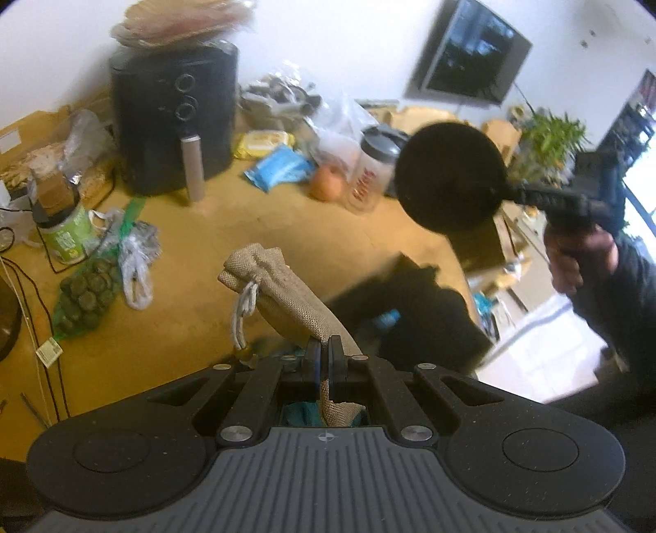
Operator: Depth comparison between the green tub near (68, 238) and the beige burlap drawstring pouch near (279, 291): which is farther?
Options: the green tub | the beige burlap drawstring pouch
Robot: the green tub
Operator: which of the spot at pixel (394, 378) and the round black disc near (449, 176) does the camera see from farther away
Options: the round black disc near (449, 176) | the spot at pixel (394, 378)
Robot: the round black disc near (449, 176)
Operator: Estimate the camera's range to the spot at pixel (555, 281).
Options: 31.8 inches | 15.4 inches | 10.7 inches | 22.1 inches
Robot: 10.7 inches
Operator: The round black disc near (449, 176) is how far from the wooden table near (254, 213)?
Options: 14.9 inches | 7.9 inches | 4.2 inches
Robot: 14.9 inches
Operator: Could you tell me how far apart the green tub near (68, 238) and the spot at pixel (175, 113) really are?
Options: 10.5 inches | 5.3 inches | 20.8 inches
Robot: 10.5 inches
Operator: What distance separates the wooden table near (254, 213) from the camera?
Options: 14.5 inches | 21.9 inches
Robot: 21.9 inches
